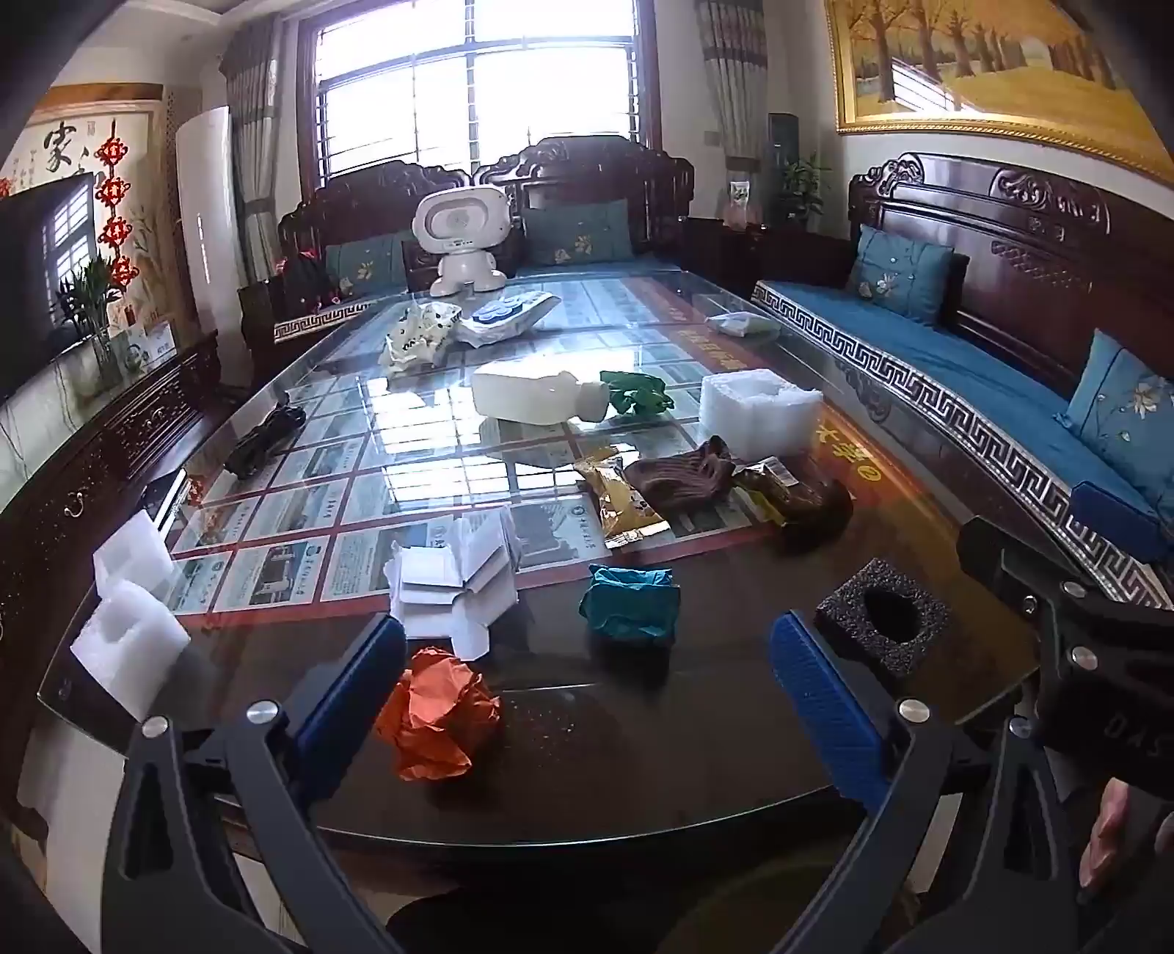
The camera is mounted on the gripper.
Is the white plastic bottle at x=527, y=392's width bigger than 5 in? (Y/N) N
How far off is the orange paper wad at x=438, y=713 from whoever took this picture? 6.3 in
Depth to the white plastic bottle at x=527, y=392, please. 16.4 in
